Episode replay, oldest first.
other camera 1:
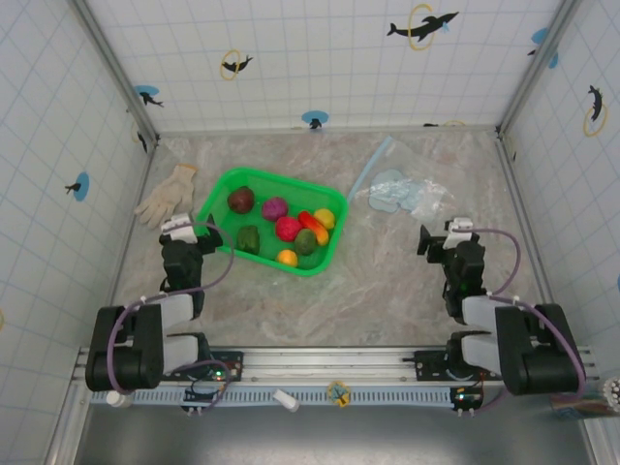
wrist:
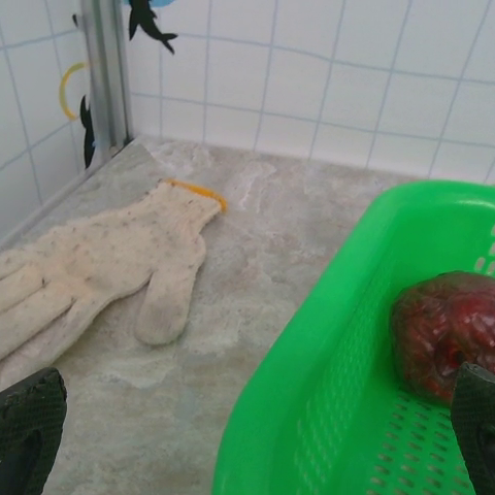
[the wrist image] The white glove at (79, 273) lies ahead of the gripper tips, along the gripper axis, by 6.9 in.
